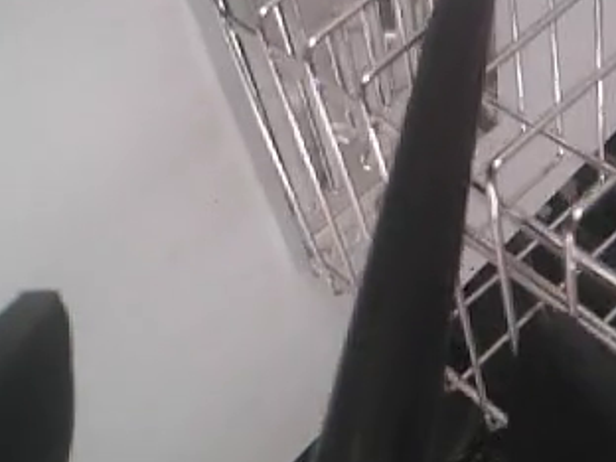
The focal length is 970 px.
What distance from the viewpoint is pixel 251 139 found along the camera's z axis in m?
0.306

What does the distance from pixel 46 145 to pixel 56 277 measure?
45 mm

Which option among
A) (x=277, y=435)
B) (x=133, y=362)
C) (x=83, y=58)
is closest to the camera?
(x=83, y=58)

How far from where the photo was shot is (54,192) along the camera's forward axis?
0.263 meters

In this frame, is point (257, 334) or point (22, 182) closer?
point (22, 182)

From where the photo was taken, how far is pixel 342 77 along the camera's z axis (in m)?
0.313

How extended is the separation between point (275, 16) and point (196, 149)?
0.046 m

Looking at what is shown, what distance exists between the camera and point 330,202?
349mm

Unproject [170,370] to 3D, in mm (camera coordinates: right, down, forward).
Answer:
(-47, 48, 339)

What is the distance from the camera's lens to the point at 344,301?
0.393 metres

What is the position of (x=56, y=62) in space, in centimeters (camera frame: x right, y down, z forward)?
(-6.3, -4.2, 24.2)

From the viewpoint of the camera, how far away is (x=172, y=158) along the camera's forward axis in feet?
0.939

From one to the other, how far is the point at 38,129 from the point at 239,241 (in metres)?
0.096

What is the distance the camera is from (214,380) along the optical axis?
0.359m

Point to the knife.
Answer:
(419, 210)

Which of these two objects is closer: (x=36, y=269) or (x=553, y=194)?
(x=36, y=269)

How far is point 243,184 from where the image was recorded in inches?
12.37

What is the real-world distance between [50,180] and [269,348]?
138 millimetres
